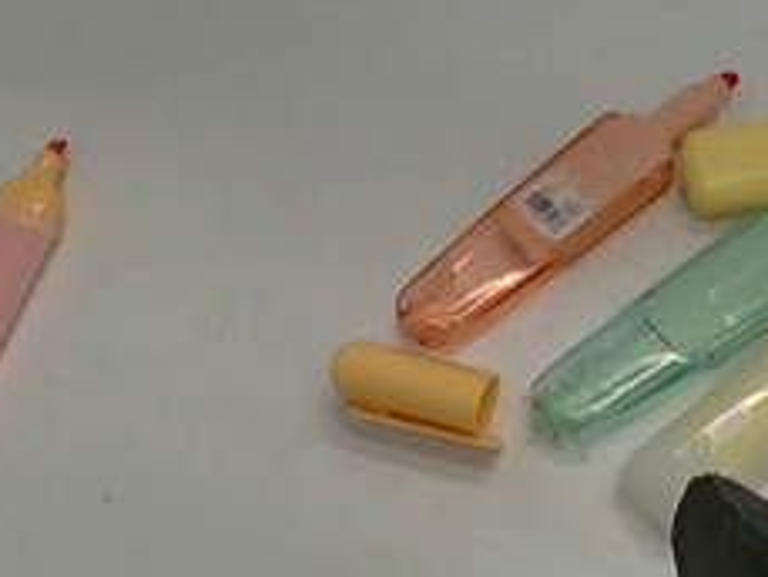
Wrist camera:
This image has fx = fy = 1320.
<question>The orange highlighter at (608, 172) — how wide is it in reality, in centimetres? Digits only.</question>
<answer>2.5</answer>
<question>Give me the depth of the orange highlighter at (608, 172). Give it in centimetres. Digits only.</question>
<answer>34.8</answer>
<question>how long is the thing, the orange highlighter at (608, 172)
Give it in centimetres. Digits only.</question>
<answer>11.7</answer>
